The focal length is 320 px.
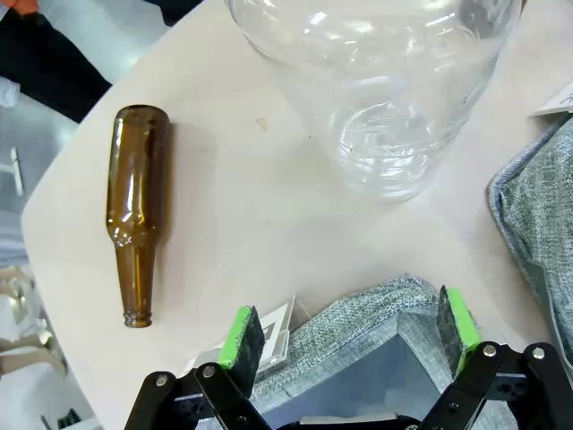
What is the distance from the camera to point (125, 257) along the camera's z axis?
0.25m

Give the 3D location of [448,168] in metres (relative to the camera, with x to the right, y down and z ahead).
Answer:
(0.124, -0.039, 0.225)

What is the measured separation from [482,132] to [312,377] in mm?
235

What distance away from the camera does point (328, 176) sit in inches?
9.89

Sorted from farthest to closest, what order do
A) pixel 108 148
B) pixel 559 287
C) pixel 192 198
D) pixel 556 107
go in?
pixel 108 148, pixel 192 198, pixel 556 107, pixel 559 287

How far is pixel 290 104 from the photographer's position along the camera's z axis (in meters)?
0.27

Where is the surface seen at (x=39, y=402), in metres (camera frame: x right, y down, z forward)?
(-1.702, 1.261, 1.496)

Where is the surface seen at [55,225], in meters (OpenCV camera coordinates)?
(-0.300, 0.007, 0.346)

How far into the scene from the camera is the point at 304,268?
0.817 feet

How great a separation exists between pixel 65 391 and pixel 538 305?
7.333 feet

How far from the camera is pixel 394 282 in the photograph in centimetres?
22.6

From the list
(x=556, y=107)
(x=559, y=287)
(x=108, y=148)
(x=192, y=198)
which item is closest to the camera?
(x=559, y=287)

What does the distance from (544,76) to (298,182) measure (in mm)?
248

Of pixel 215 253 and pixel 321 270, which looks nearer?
pixel 321 270

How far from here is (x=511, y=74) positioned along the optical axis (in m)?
0.21

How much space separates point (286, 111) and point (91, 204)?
242mm

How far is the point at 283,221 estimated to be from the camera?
0.26m

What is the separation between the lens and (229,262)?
0.27 m

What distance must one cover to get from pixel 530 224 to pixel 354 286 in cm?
13.5

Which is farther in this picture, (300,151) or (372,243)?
(300,151)

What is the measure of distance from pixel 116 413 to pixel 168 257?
0.684 ft

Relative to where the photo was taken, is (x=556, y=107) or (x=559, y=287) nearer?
(x=559, y=287)

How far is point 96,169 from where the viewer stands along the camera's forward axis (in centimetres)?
32.9
